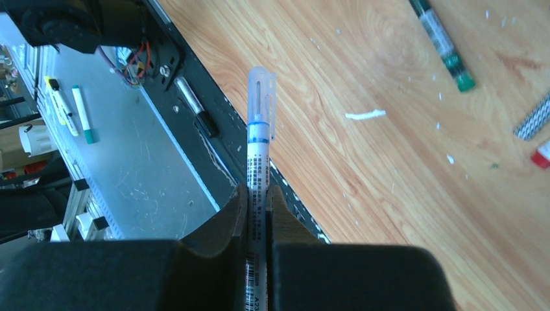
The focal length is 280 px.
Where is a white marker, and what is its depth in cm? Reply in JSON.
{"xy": [77, 94], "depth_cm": 57.1}
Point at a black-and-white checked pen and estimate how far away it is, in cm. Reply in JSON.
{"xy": [530, 127], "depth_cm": 17.1}
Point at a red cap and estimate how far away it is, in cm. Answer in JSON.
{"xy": [539, 160], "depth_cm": 17.1}
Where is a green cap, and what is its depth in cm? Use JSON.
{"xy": [464, 81], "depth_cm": 18.2}
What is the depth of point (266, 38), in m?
0.277
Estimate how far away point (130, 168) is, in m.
0.516
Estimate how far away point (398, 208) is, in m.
0.234
